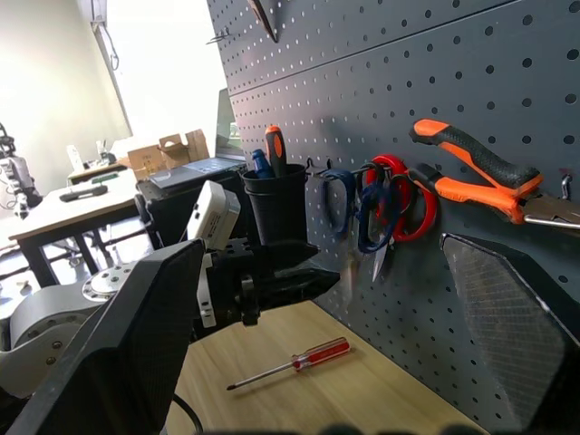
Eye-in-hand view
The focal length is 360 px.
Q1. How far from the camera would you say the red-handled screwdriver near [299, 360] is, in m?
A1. Roughly 0.494 meters from the viewpoint.

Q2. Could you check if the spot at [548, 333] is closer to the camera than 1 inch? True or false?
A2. false

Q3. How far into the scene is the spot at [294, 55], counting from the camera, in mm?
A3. Depth: 437 millimeters.

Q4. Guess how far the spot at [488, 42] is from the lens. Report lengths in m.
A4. 0.229 meters.

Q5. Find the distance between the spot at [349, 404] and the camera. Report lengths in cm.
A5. The depth is 42.0 centimeters.

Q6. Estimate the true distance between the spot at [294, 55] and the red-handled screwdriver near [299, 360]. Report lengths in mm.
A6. Close to 403 millimeters.

